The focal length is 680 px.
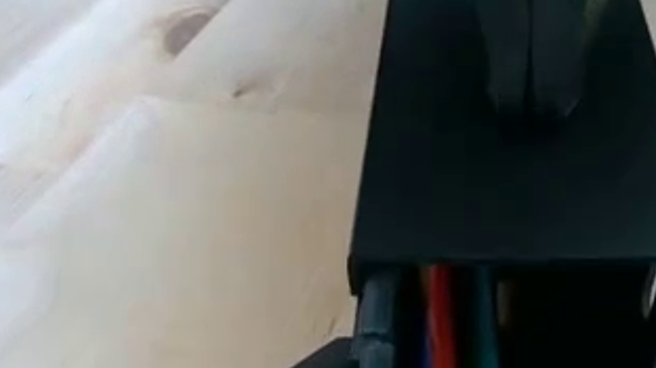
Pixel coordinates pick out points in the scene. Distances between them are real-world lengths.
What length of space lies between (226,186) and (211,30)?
75mm

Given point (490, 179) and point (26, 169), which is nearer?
point (490, 179)

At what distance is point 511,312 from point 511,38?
0.048 m

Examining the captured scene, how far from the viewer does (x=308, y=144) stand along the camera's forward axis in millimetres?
185

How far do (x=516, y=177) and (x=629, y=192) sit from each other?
1.8 cm

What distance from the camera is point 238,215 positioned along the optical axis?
170 millimetres

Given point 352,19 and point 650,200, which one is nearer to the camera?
point 650,200

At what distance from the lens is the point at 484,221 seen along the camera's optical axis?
103 mm

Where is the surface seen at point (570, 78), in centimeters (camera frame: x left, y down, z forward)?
(-4.2, -1.9, 11.5)

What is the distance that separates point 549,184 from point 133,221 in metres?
0.107

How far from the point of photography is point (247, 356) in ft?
0.461

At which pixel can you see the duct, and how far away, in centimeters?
[528, 139], 11.4 centimeters

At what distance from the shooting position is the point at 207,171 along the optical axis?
7.27 inches

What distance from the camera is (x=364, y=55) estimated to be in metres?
0.212

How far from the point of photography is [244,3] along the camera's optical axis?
24.5 centimetres

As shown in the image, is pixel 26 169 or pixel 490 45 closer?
pixel 490 45

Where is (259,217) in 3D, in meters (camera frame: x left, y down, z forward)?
(0.015, 0.008, 0.168)

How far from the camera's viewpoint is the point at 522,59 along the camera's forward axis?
0.118 m
